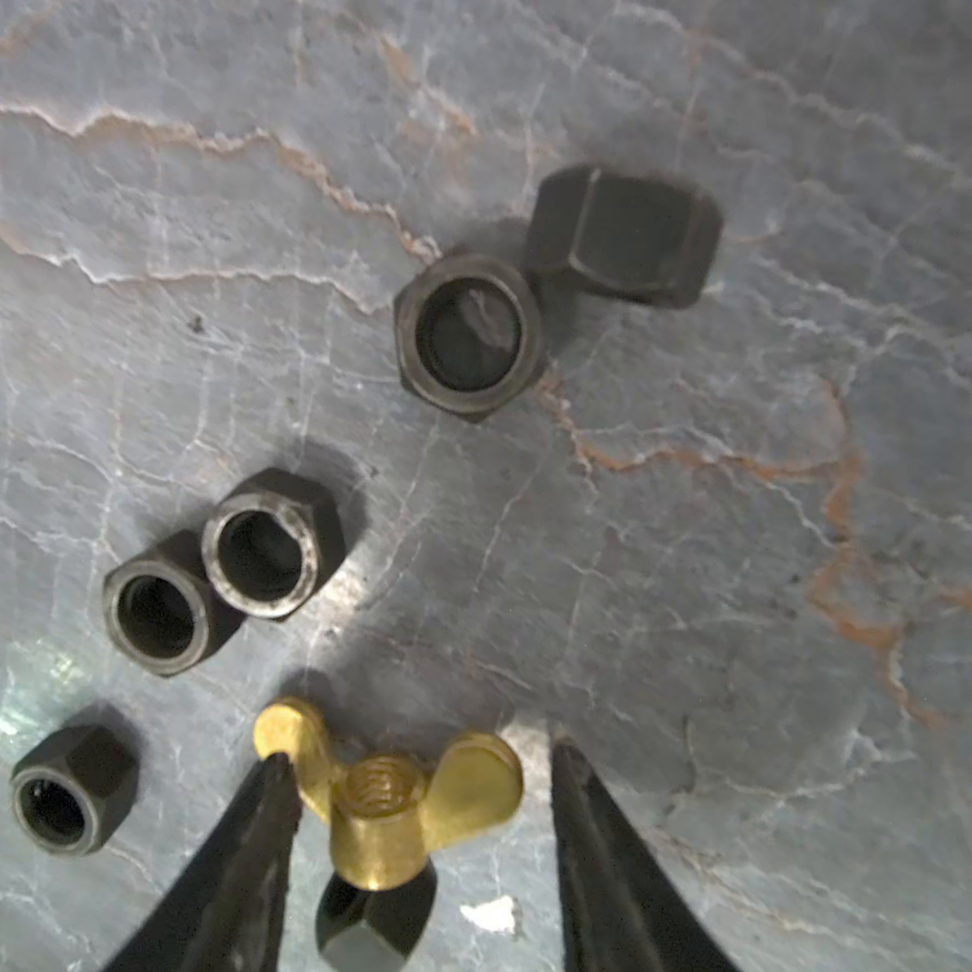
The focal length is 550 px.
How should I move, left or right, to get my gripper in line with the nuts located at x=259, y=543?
Left, I think.
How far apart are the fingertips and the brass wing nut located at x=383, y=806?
Around 0.9 cm to the brass wing nut located at x=383, y=806.
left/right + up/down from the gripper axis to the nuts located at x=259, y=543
To center the nuts located at x=259, y=543 on the tool axis, the gripper moves 3.2 cm left and 3.3 cm up.
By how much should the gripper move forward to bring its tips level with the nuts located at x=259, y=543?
I'd say 2.2 cm.
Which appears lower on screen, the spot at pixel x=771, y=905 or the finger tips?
In the picture, the spot at pixel x=771, y=905 appears lower than the finger tips.
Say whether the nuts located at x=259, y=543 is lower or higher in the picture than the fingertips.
The nuts located at x=259, y=543 is higher in the picture.
